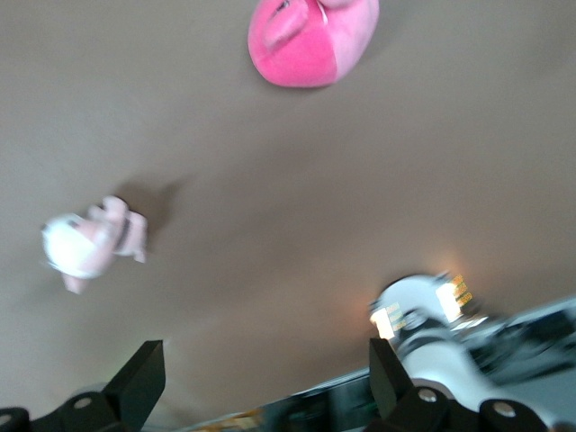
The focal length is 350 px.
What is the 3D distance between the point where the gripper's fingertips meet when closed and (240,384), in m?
0.943

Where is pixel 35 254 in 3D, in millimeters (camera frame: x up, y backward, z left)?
(-86, -804, 594)

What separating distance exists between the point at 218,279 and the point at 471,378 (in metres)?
0.538

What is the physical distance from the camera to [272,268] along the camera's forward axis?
788 mm

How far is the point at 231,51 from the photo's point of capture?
575 millimetres

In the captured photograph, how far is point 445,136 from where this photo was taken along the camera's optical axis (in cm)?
62.5

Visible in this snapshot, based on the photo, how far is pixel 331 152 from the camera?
2.135 ft

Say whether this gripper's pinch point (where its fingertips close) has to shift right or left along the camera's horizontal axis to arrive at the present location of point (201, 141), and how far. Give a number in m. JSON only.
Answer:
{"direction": "left", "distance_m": 0.156}

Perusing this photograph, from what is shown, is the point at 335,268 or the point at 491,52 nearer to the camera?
the point at 491,52

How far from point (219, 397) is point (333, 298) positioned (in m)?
0.513

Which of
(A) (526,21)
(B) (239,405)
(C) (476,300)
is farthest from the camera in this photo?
(B) (239,405)

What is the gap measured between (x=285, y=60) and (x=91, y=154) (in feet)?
1.452

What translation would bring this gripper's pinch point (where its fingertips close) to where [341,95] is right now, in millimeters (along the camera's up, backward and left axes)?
(270, -438, -100)

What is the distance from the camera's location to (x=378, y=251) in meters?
0.753

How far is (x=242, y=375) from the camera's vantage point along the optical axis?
979 millimetres

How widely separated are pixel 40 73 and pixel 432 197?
2.469 feet

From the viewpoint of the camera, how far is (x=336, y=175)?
2.210 feet

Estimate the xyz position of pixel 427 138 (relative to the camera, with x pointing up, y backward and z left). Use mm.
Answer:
(144, -629, -248)

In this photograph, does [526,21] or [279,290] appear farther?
[279,290]

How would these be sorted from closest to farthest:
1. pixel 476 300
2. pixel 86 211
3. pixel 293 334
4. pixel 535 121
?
pixel 535 121
pixel 86 211
pixel 476 300
pixel 293 334

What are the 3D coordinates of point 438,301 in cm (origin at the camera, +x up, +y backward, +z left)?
(-17.2, -71.4, -30.6)

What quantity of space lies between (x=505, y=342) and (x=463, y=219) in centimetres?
38.8

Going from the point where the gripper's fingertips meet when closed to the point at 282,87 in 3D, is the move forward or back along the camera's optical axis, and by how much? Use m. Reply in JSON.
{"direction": "forward", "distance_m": 0.435}

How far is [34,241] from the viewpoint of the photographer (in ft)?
2.578

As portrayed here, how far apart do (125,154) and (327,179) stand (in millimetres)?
394

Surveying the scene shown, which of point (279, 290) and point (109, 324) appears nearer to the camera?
point (279, 290)

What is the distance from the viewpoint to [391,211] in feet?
2.309
